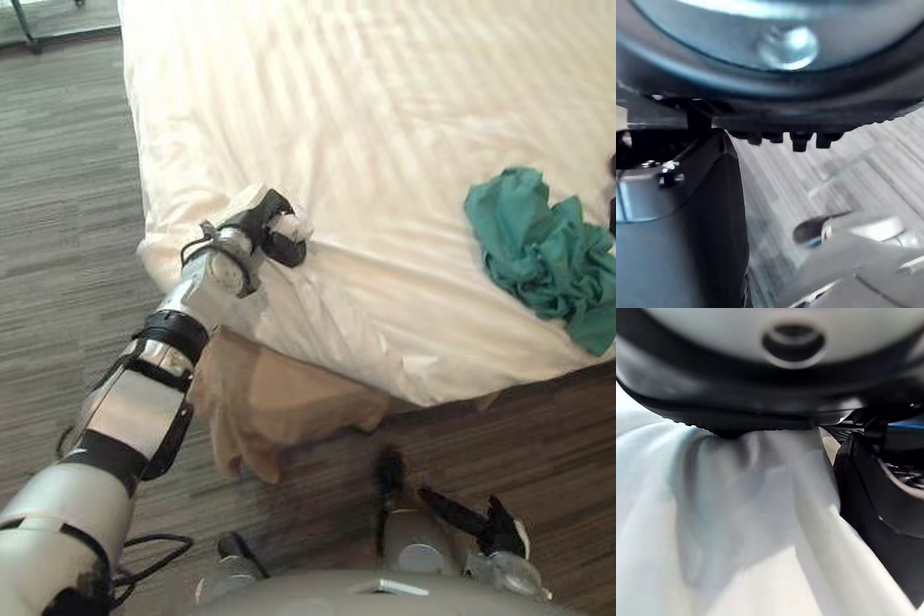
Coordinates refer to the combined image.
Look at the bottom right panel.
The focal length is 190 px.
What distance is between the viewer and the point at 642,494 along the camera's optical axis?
8.7cm

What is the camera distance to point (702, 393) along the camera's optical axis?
0.051 meters

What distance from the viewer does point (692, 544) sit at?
7.2 centimetres

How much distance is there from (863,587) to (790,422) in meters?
0.055

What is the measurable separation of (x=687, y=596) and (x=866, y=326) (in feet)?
0.280

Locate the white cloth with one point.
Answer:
[739, 520]

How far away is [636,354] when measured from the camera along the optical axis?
41 millimetres

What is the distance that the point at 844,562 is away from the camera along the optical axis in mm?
53

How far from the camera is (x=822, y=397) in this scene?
0.049m

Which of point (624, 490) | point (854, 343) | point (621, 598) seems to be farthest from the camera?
point (624, 490)

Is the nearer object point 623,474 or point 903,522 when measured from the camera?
point 903,522

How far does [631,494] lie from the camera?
0.289ft

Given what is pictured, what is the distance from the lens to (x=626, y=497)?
0.286 feet

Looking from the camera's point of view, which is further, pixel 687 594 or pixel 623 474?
pixel 623 474

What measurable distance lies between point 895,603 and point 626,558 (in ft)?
0.275

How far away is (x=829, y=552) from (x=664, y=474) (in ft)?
0.251

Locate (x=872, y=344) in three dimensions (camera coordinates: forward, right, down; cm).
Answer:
(3.8, 2.1, -2.4)

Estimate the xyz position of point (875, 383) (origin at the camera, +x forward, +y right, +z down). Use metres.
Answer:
(0.044, 0.025, -0.019)
